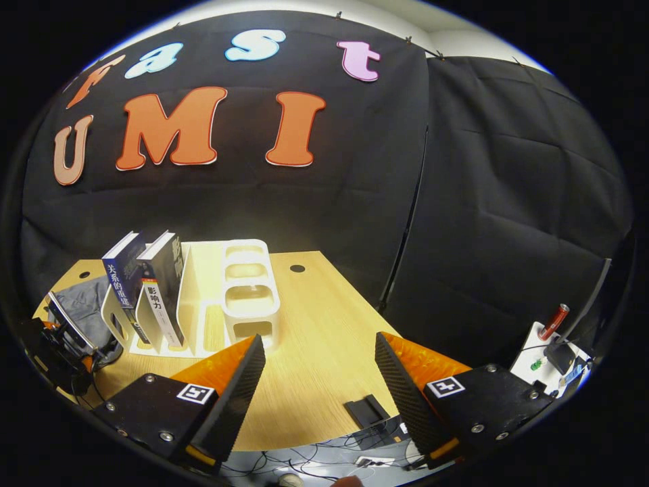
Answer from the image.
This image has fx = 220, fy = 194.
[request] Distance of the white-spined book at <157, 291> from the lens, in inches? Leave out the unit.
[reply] 12
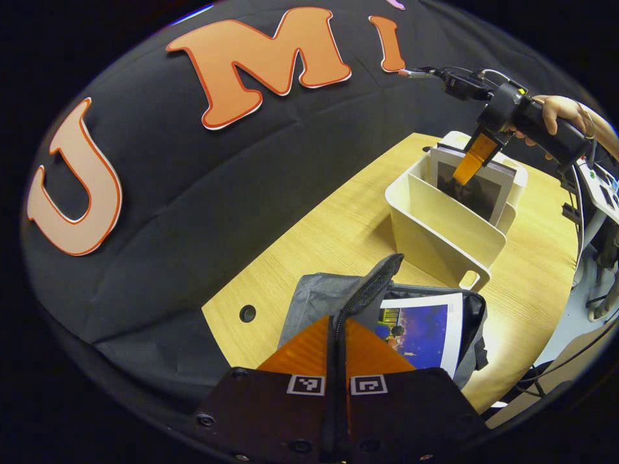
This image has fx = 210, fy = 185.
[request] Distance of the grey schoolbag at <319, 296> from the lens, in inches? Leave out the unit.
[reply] 17
